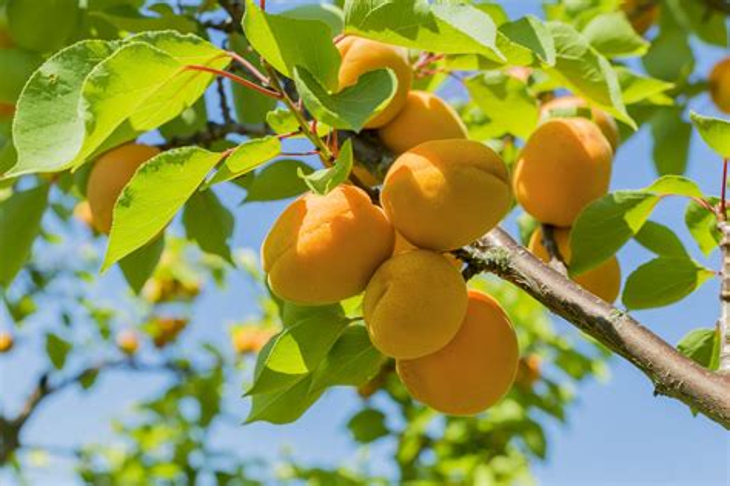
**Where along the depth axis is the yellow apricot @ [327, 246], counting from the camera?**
I'd estimate 50.0 centimeters.

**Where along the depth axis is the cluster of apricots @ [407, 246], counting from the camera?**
I'd estimate 53.8 centimeters.

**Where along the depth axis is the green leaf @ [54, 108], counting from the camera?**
I'd estimate 46.1 centimeters.

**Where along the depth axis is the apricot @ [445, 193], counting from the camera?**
I'd estimate 49.4 centimeters.

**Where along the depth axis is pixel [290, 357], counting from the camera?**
I'd estimate 53.0 centimeters.

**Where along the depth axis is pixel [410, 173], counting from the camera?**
I'd estimate 50.0 centimeters.

